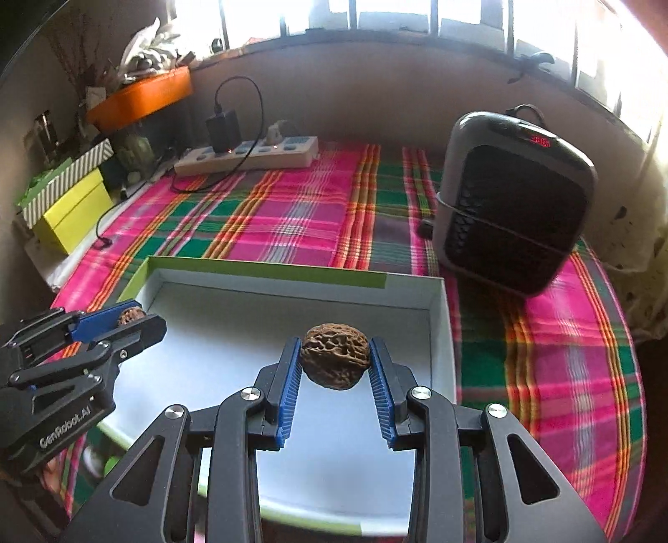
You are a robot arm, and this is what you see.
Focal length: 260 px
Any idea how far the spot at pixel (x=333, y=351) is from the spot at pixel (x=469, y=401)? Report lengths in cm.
That's roughly 10.6 cm.
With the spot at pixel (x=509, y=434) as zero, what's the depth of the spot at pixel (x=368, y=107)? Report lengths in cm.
Roughly 33.1 cm.
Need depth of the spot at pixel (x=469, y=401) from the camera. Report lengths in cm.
The depth is 13.4 cm.
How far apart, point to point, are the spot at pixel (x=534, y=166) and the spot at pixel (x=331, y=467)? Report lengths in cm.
About 21.3 cm, straight-line.
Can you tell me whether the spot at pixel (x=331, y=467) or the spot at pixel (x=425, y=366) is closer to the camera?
I'd say the spot at pixel (x=331, y=467).
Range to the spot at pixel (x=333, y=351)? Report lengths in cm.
About 9.8 cm.
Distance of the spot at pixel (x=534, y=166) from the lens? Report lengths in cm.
I'd estimate 10.8 cm.
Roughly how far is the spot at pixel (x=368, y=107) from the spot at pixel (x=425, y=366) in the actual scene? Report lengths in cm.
My estimate is 42.7 cm.
